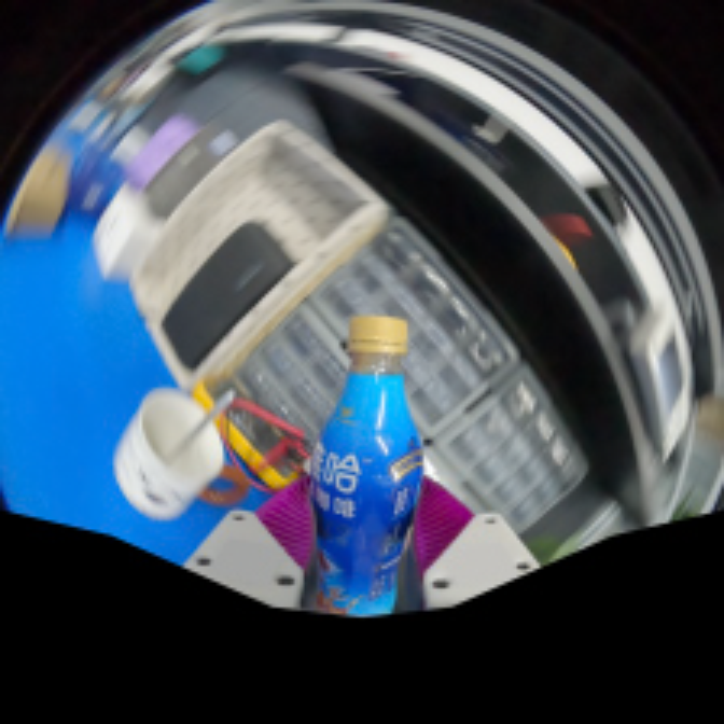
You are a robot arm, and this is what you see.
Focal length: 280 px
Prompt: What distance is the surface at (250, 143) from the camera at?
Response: About 11.8 inches.

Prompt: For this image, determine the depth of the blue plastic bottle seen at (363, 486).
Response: About 3.8 inches.

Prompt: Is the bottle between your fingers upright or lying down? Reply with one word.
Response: Upright

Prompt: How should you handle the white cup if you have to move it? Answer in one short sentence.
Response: Grip it gently by its sides and keep it level so the utensil inside doesn't tip it or fall out.

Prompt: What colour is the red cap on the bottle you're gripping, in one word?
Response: Gold

